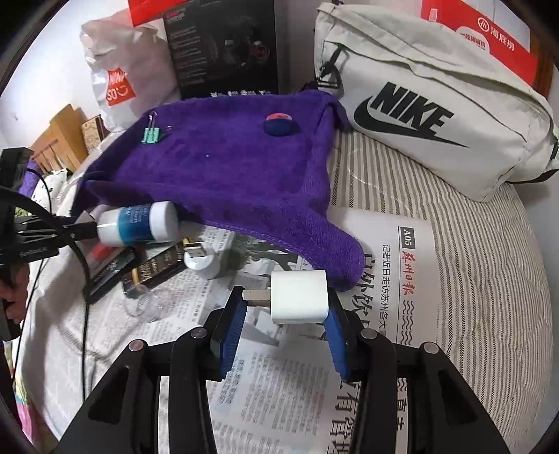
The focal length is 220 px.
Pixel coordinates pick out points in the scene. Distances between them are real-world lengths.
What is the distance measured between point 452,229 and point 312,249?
0.512 feet

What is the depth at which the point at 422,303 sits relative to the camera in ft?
0.43

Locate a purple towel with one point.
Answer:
(227, 174)

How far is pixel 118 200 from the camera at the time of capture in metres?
0.19

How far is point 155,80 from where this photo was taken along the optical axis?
276mm

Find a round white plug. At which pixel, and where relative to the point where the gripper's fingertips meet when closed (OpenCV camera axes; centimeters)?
(204, 260), offset (-5.6, -2.1, 1.1)

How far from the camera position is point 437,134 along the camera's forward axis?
0.17 meters

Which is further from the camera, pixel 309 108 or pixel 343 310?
pixel 309 108

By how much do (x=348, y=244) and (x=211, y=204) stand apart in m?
0.10

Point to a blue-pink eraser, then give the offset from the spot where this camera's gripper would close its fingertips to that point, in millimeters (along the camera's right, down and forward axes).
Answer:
(278, 123), offset (-8, -177, 108)

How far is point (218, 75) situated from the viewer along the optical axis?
0.966ft

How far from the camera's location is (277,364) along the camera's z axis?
0.12m

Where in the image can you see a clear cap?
(145,304)

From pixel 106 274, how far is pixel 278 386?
0.18 m

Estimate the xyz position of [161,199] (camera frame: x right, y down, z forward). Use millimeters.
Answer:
(-108, -33, 166)

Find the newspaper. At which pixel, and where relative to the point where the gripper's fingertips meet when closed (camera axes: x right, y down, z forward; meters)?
[286, 380], offset (0.000, 0.054, -0.016)

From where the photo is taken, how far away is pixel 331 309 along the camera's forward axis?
0.318ft

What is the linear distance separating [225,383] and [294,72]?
0.50 metres

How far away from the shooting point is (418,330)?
0.399 feet

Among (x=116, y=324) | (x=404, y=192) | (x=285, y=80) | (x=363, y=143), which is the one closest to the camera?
(x=116, y=324)

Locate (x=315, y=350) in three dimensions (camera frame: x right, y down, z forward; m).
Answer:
(0.020, 0.073, 0.125)

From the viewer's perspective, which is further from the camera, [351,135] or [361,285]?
[351,135]

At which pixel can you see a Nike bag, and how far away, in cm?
(429,104), 15.4 cm
